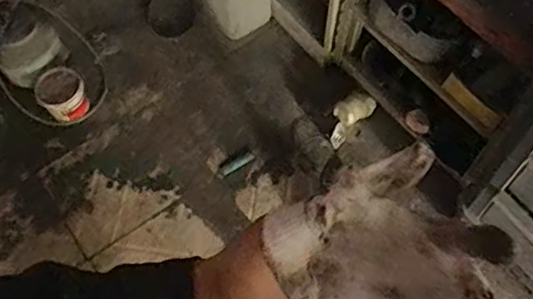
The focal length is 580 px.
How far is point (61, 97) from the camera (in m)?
1.635
